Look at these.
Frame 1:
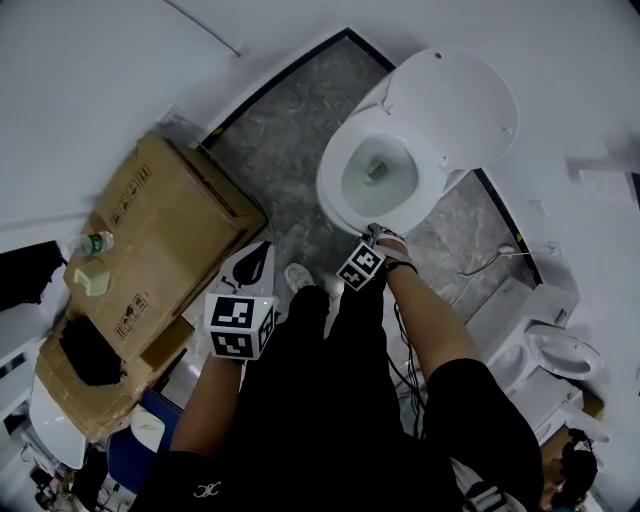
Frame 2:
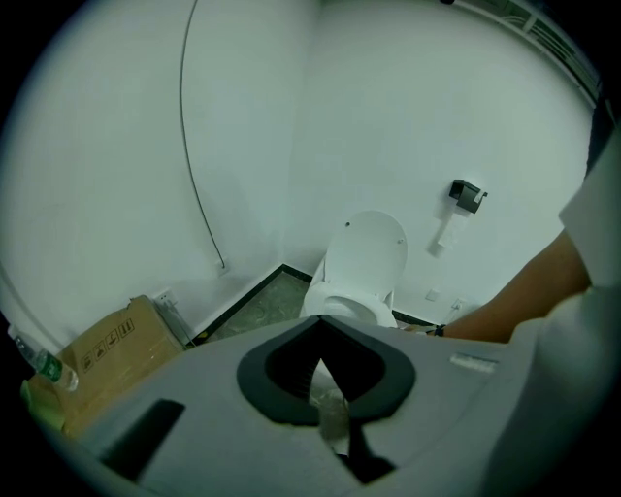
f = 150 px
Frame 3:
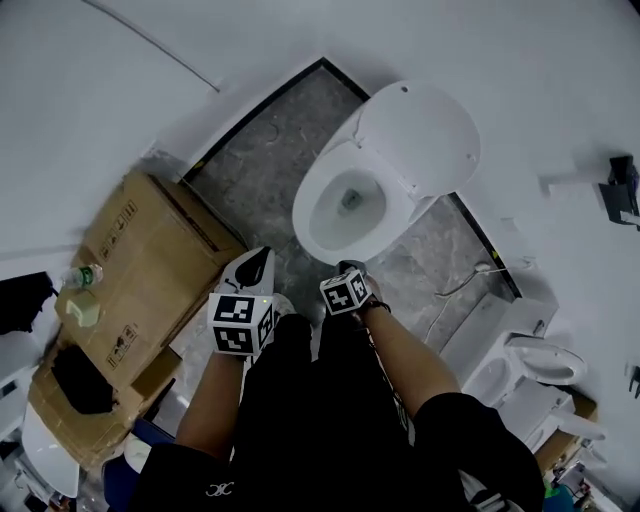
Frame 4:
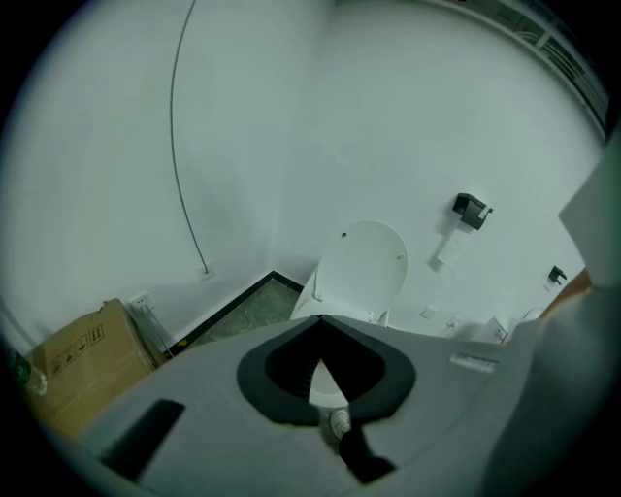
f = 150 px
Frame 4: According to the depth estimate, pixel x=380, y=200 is 73.0 centimetres from the camera.
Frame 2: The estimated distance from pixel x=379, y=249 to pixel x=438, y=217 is 45.6 centimetres.
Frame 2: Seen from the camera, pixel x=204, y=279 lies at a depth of 63.0 centimetres.
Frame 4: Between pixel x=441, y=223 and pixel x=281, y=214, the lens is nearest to pixel x=441, y=223.
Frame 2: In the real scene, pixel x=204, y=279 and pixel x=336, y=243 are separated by 68.0 centimetres, point to point.
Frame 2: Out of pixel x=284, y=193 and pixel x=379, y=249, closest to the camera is pixel x=379, y=249.
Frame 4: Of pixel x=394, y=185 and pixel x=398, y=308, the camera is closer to pixel x=394, y=185.
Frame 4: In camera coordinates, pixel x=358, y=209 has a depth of 79.6 centimetres.
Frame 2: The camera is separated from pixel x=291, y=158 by 90.0 centimetres.
